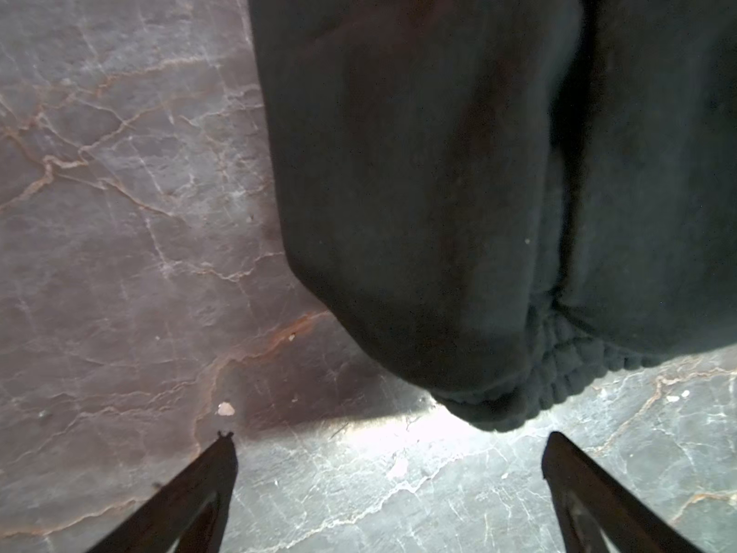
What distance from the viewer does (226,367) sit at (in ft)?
0.444

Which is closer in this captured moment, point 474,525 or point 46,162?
point 46,162

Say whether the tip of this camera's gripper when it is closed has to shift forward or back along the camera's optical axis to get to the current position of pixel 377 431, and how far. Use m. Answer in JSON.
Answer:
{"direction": "forward", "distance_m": 0.048}

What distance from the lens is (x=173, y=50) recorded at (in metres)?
0.129

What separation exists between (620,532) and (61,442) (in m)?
0.186

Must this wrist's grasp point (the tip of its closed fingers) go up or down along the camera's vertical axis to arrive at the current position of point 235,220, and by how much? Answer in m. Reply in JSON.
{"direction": "up", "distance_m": 0.072}

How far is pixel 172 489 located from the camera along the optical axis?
2.98 inches

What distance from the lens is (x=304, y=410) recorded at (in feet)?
0.455

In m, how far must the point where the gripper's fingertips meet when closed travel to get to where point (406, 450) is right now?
0.057

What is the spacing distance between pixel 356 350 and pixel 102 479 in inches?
4.35

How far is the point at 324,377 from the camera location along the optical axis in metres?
0.139

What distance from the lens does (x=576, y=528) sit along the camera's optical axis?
78 mm

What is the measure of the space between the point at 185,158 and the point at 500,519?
8.25 inches

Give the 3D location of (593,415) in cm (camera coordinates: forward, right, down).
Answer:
(15.2, 11.6, 6.7)

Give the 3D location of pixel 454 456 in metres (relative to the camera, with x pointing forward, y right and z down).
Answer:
(0.146, 0.041, 0.080)

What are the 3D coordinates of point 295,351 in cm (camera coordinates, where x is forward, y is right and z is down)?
(13.7, -3.1, 3.0)

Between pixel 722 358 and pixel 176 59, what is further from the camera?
pixel 722 358

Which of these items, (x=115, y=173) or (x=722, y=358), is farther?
(x=722, y=358)

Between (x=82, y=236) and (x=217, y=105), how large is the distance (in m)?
0.071

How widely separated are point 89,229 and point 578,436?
235 mm

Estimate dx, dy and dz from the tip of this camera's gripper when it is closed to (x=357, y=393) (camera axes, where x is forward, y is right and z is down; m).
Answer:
(0.046, -0.011, -0.001)

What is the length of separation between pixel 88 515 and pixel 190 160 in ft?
0.455

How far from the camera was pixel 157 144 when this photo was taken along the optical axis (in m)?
0.130

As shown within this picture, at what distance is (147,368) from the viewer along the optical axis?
13.3cm

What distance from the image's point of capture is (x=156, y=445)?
134 millimetres
